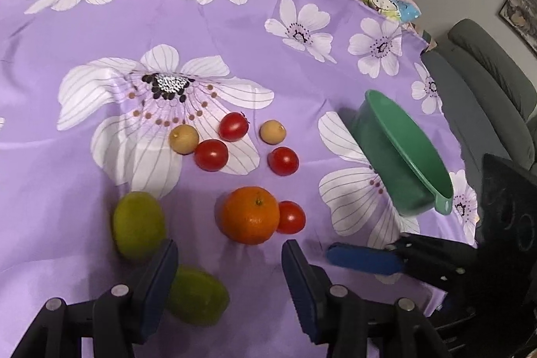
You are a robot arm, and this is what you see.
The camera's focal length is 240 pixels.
Q1. Should a rope on the green bowl at (415, 177) be pulled rightwards to centre it in the frame?
Options: yes | no
A1. no

Q2. First claim: the red tomato at (210, 154) is not nearer the camera than the green fruit at (199, 299). Second claim: the green fruit at (199, 299) is not nearer the camera than the red tomato at (210, 154). Which is mistaken, the second claim or the first claim?
Options: the first claim | the second claim
A2. the second claim

Q3. If a radar at the camera scanned the scene, which of the yellow-green fruit at (138, 224) or the red tomato at (210, 154) would give the longer echo delay?
Options: the yellow-green fruit | the red tomato
A3. the red tomato

